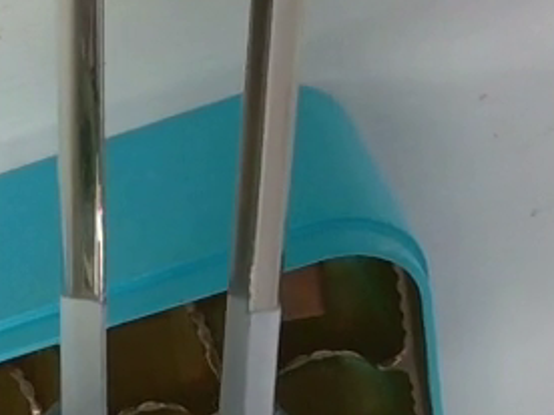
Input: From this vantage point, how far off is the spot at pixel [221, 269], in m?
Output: 0.164 meters
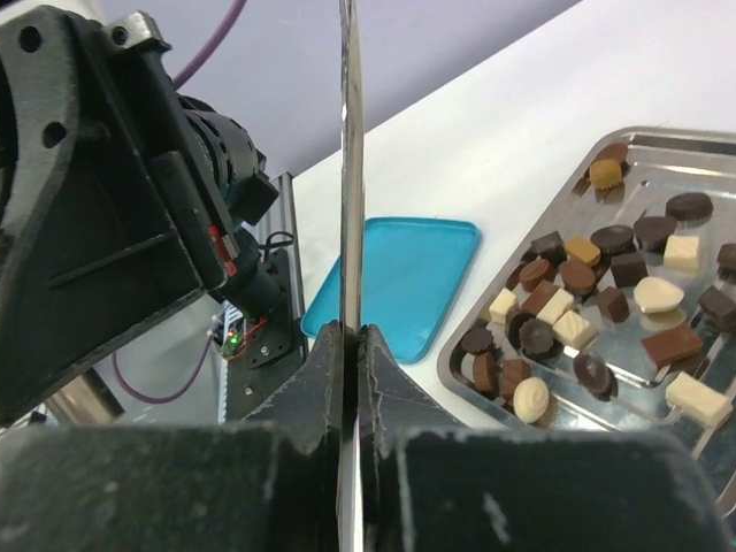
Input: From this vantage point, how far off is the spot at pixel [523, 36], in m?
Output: 0.809 meters
